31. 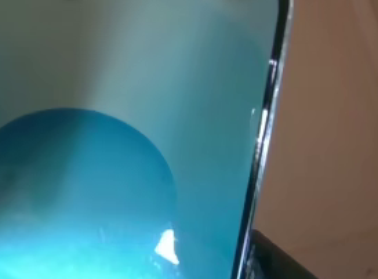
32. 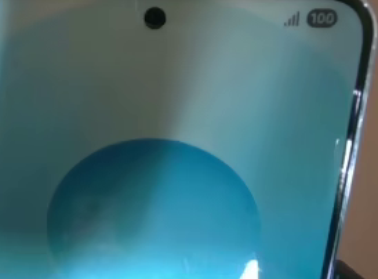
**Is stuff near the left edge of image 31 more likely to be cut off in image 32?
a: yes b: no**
b

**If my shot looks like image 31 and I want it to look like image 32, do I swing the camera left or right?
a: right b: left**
b

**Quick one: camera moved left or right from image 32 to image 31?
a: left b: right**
b

